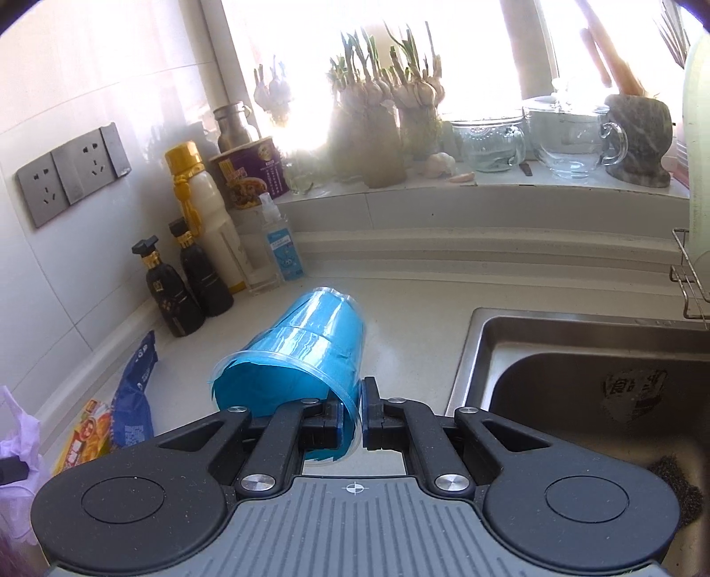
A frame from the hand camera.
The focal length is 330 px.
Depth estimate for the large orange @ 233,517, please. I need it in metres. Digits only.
can't see any large orange
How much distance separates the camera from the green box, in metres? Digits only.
not in view
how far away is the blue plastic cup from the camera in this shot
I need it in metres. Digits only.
0.121
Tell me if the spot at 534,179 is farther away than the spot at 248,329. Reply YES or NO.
NO
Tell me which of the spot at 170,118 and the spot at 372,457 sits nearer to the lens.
spot at 372,457
